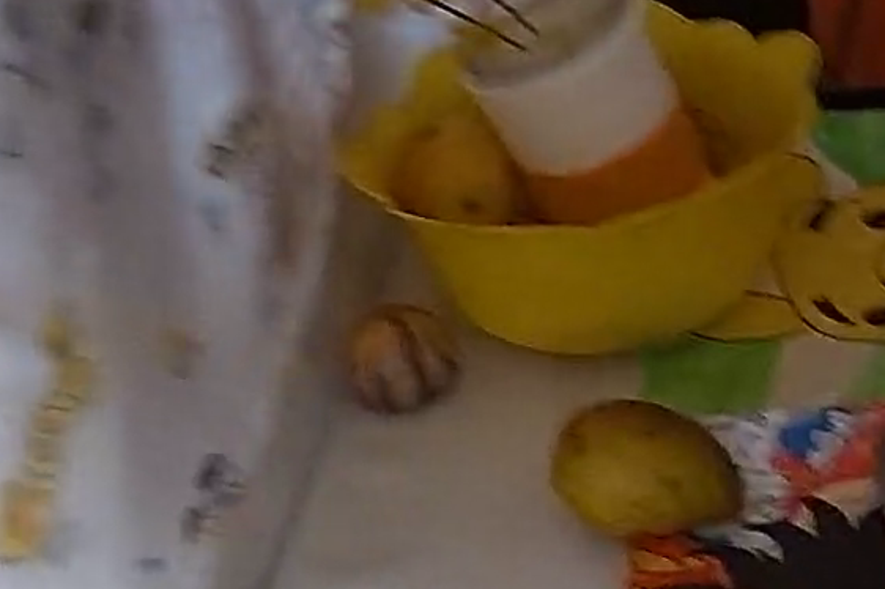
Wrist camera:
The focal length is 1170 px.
- distance from camera to the green fruit at (636, 470) (m): 0.415
- the green fruit at (636, 470) width estimate (m): 0.067
